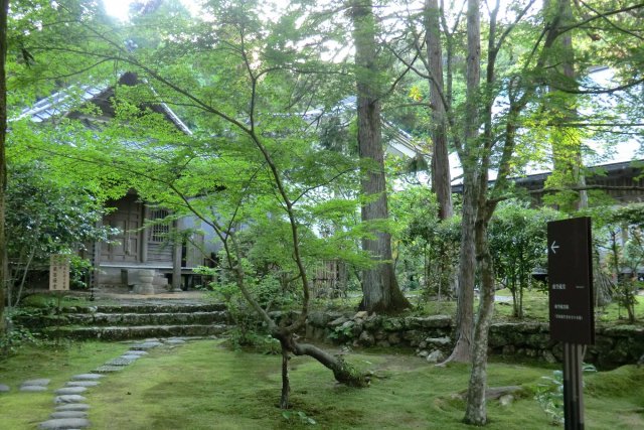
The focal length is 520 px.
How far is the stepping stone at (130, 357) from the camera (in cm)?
824.2
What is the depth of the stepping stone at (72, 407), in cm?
524.6
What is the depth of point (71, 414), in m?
4.957
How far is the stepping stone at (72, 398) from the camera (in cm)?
557.8
